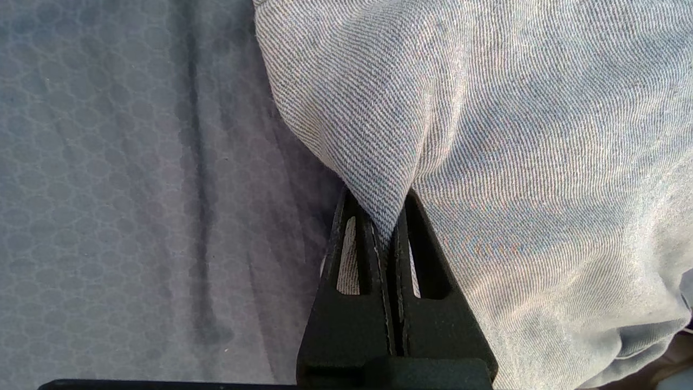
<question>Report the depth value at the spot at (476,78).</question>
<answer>13.8 cm.</answer>
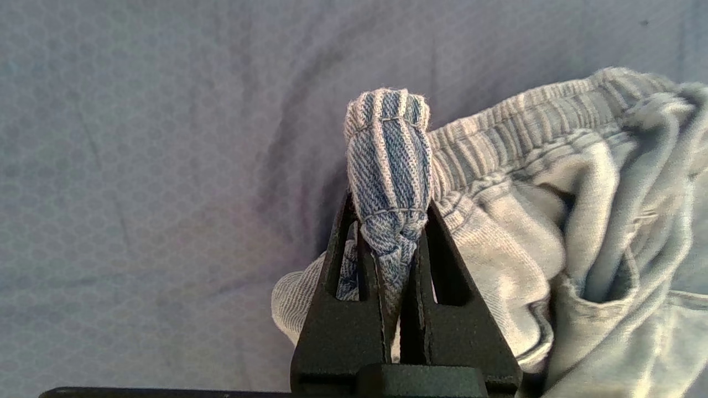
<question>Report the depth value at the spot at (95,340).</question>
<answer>18.5 cm.</answer>
